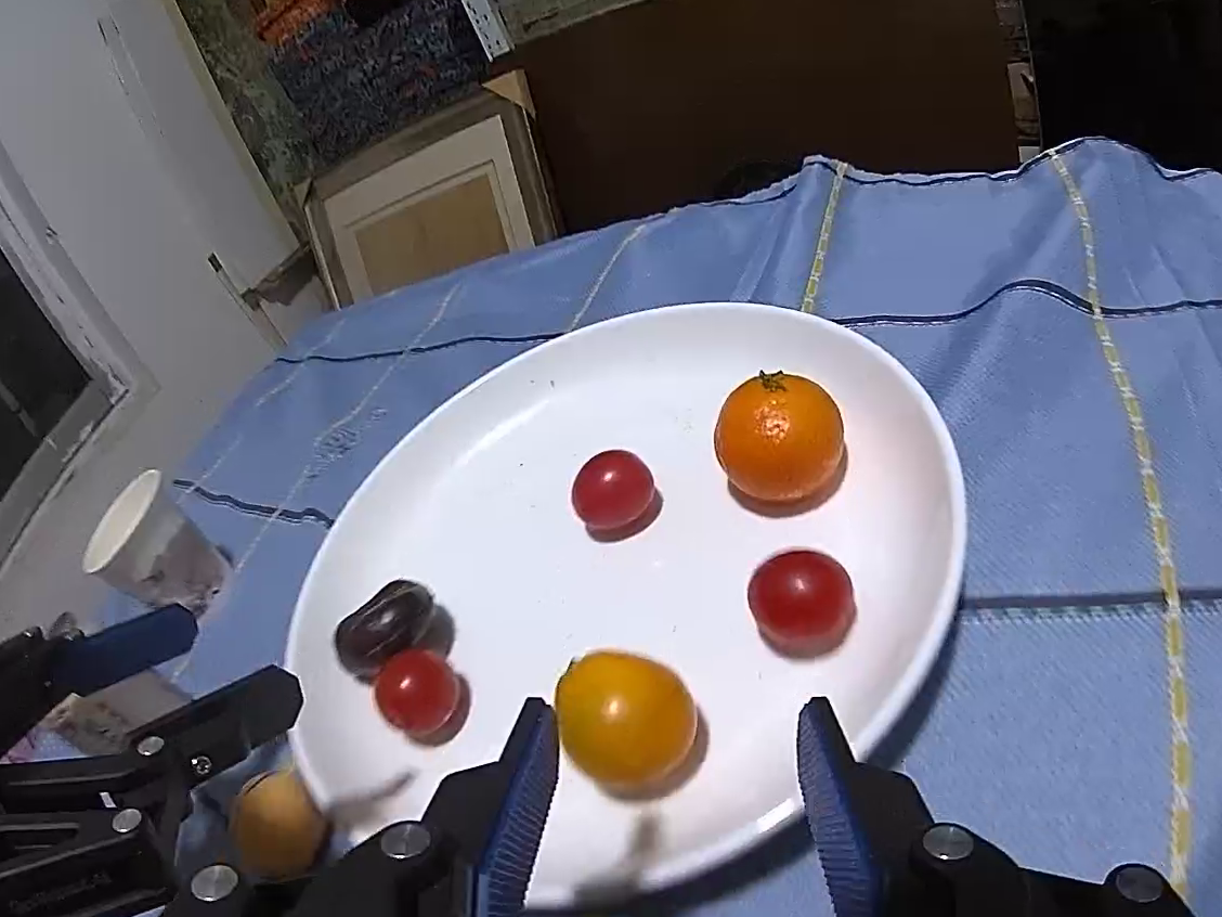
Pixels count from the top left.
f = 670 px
Suppose a lens blur is added that grows stronger with distance from the camera. Which of the paper cup at pixel (143, 549) or the yellow tomato at pixel (624, 710) would be less blurred?
the yellow tomato
Does moving the paper cup at pixel (143, 549) to the image centre require increasing its x-coordinate?
yes
To make the yellow tomato at pixel (624, 710)'s bounding box enclose the paper cup at pixel (143, 549) as well, do you extend it on the right or left side?
left
If depth is the z coordinate along the optical axis, pointing away from the lens, is the depth of the paper cup at pixel (143, 549) higher than that of the red cherry tomato at pixel (798, 593)?
yes
